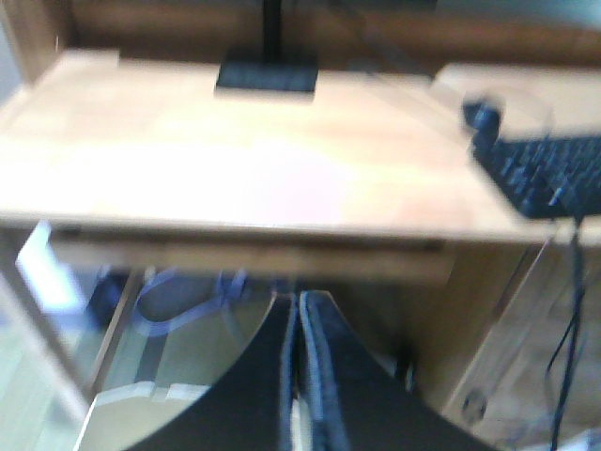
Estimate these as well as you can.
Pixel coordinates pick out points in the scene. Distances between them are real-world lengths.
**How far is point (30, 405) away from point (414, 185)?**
110.7 cm

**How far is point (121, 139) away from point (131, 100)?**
11.7 cm

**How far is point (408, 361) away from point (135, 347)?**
73.8 cm

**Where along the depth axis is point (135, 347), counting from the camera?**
128.5 cm

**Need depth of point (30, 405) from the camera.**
115.6 cm

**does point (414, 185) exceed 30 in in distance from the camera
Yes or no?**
no

